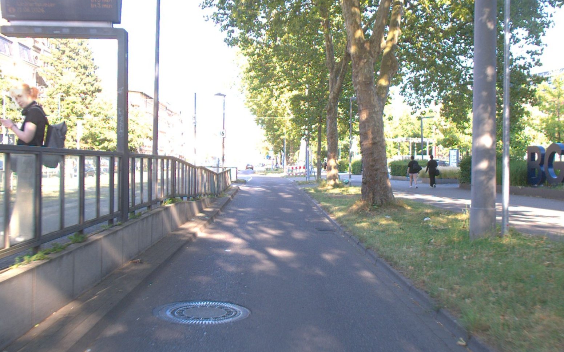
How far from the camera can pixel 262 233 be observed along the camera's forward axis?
13.5 metres

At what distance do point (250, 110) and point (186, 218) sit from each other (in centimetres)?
6596

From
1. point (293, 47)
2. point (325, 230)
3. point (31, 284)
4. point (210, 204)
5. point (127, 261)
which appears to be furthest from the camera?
point (293, 47)

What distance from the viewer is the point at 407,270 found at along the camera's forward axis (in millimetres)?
8318

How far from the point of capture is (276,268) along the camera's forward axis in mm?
8983

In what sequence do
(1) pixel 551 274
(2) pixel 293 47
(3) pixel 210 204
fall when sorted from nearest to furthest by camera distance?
(1) pixel 551 274, (3) pixel 210 204, (2) pixel 293 47

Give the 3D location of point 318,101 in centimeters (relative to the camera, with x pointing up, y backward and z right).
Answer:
(454, -3731, 235)

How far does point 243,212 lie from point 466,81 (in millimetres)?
12856

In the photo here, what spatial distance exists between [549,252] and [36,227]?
22.7 ft

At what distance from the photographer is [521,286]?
6464mm

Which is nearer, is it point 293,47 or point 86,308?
point 86,308

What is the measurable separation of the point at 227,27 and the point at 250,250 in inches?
673

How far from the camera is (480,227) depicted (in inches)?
410

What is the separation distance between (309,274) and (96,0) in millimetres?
4822

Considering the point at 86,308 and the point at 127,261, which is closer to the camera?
the point at 86,308

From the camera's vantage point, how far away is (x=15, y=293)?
4.43m

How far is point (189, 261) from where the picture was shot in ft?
30.6

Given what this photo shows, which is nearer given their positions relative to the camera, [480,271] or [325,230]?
[480,271]

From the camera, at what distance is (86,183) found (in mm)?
6555

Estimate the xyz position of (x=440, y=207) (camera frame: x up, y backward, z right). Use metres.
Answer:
(-0.85, -16.51, 4.44)

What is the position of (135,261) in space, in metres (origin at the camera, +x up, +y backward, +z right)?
(-1.13, -8.23, -2.04)

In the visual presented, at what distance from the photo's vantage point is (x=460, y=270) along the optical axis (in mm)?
7613

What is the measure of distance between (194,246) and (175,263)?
2.04 meters
